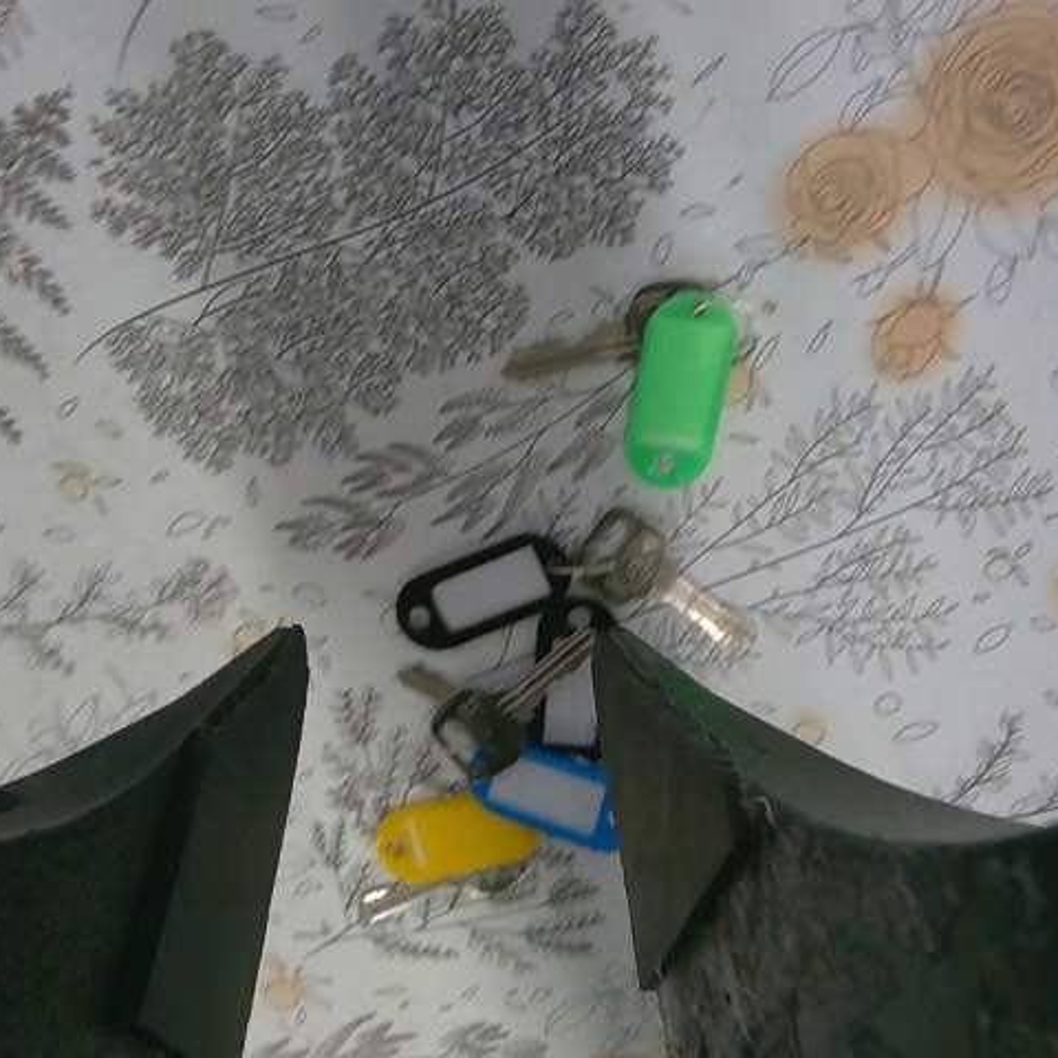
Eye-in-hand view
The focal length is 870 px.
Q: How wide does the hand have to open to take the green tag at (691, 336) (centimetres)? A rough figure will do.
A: 2 cm
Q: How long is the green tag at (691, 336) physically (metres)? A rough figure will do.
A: 0.05 m
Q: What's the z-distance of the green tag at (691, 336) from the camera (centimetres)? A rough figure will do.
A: 21 cm
